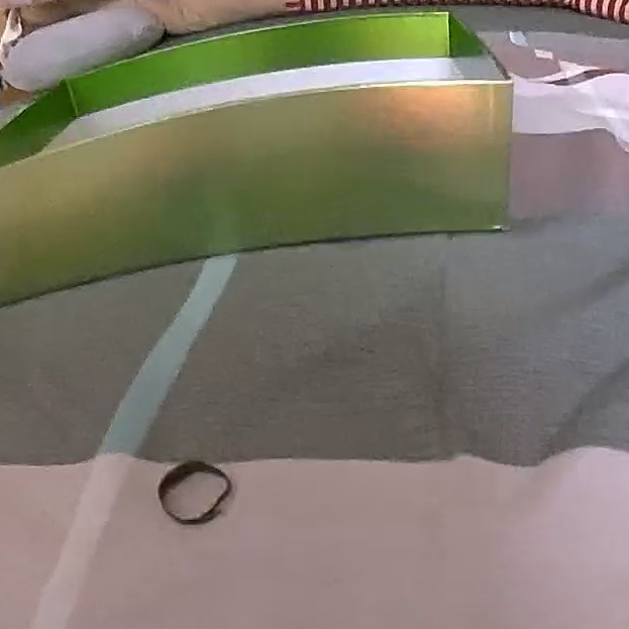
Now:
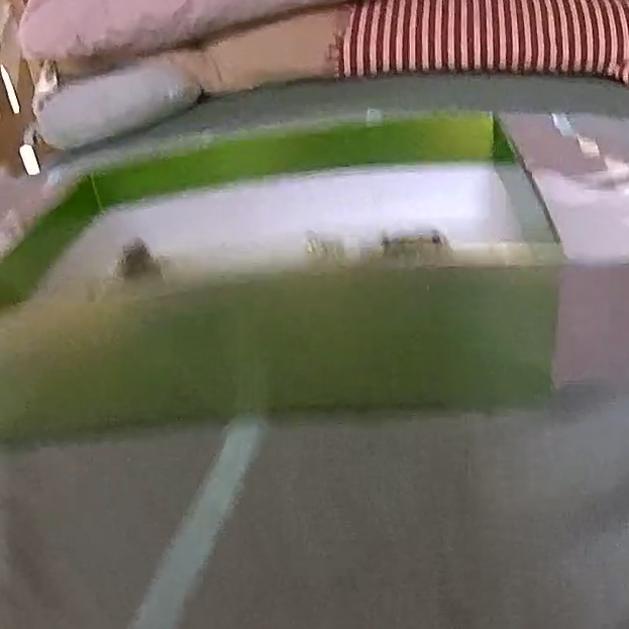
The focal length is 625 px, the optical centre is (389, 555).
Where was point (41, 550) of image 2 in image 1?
[22, 379]
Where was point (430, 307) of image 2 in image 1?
[393, 133]
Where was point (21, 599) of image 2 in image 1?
[1, 421]
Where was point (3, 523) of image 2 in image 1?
out of view
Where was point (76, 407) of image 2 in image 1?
[58, 257]
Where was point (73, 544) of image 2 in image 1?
[53, 368]
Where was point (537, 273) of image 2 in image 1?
[490, 100]
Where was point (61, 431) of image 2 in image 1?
[41, 285]
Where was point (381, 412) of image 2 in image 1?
[349, 239]
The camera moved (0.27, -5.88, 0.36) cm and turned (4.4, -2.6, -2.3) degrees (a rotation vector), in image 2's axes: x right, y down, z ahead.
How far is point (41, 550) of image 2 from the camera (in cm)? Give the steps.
In image 1: (22, 379)
Lens distortion: too large to triangulate
Depth ≈ 22.3 cm
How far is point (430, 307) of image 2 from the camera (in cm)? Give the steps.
In image 1: (393, 133)
Lens distortion: too large to triangulate
Depth ≈ 20.8 cm
